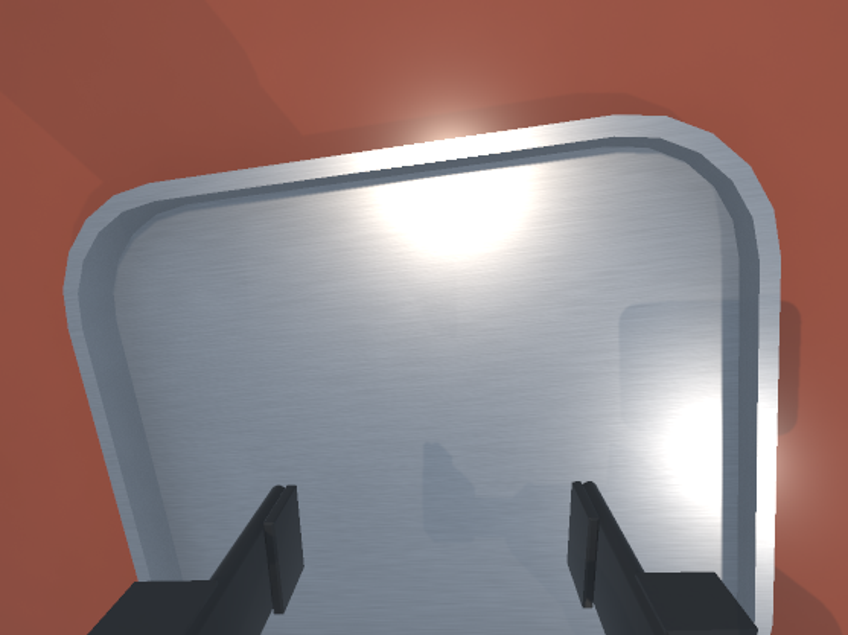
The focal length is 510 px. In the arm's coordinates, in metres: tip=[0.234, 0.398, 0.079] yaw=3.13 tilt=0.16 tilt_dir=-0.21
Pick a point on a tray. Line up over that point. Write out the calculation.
Tray: pixel (443, 381)
Going straight down, the gripper lands at: (478, 407)
Error right in the image ~ -0.014 m
Error up in the image ~ 0.011 m
Image right, in the arm's axes = (cos(yaw), sin(yaw)) = (cos(3.13), sin(3.13)) = (-1.000, 0.012)
Image up, in the arm's axes = (-sin(yaw), cos(yaw)) = (-0.012, -1.000)
Move = error right * image right + error up * image up = -0.014 * (-1.000, 0.012) + 0.011 * (-0.012, -1.000) = (0.014, -0.011) m
Target = tip + move = (0.234, 0.398) + (0.014, -0.011) = (0.248, 0.387) m
Length of the move = sqrt(0.014**2 + (-0.011)**2) = 0.018 m
Lined up before the move (within 0.02 m)? 0.018 < 0.02, so yes
